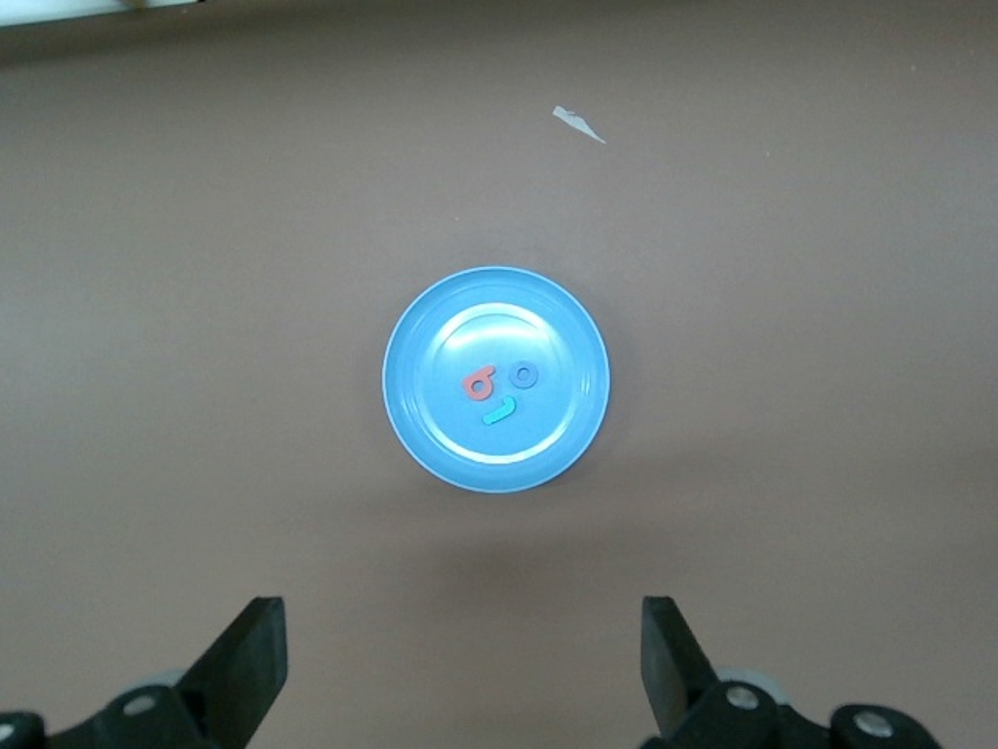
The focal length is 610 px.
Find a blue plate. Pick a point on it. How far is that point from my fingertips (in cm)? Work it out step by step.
Where the fingertips would meet: pixel (465, 610), depth ≈ 16.4 cm
Blue plate: pixel (496, 365), depth ≈ 54.2 cm
Ahead = object depth − fingertip depth = 54.2 − 16.4 = 37.8 cm
Right of the fingertips ≈ 0.4 cm
Down from the fingertips ≈ -7.6 cm
Straight-line distance = √(ahead² + right² + down²) = √(37.8² + 0.4² + (-7.6)²) = 38.6 cm
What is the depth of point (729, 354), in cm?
53.9
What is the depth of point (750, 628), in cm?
54.9
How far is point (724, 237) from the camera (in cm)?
53.5
